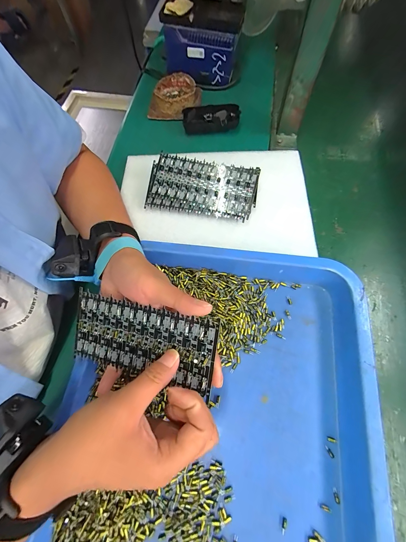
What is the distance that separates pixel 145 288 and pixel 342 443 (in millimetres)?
275

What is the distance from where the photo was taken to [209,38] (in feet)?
1.431

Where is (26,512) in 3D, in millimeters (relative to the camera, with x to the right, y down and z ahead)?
(-129, 176, 169)

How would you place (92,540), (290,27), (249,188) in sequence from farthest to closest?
(290,27) > (249,188) > (92,540)

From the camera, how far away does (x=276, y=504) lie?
24.3 centimetres

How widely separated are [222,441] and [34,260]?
28.4 centimetres

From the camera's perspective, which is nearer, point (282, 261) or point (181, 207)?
point (282, 261)

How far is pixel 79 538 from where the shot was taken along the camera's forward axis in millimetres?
239

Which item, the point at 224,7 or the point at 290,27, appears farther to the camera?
the point at 290,27

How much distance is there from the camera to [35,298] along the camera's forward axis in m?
0.261

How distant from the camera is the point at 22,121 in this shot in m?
0.241

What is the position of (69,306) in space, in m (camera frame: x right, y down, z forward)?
(-0.200, 0.053, 0.347)

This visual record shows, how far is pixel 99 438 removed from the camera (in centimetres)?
17.0

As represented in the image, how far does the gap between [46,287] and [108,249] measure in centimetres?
8.3

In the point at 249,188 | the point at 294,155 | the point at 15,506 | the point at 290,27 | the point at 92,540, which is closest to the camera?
the point at 15,506

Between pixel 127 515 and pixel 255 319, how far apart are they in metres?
0.256

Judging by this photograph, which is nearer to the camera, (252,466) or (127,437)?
(127,437)

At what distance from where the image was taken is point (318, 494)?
0.803 feet

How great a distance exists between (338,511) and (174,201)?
0.426 m

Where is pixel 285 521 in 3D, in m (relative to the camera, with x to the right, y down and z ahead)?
(0.084, 0.254, 0.236)

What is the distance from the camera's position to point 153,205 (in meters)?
0.384

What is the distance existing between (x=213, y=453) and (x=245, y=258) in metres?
0.233

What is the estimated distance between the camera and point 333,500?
24.2cm
